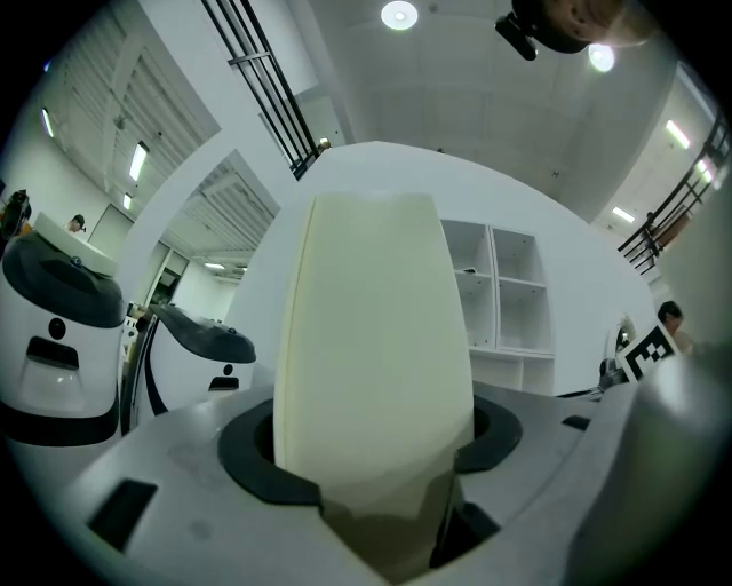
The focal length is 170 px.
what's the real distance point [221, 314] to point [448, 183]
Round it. Looks like 5.5 metres.
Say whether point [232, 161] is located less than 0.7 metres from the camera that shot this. No.
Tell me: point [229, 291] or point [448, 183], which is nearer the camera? It looks like point [448, 183] is nearer.
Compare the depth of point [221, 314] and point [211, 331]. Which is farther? Point [221, 314], by depth.
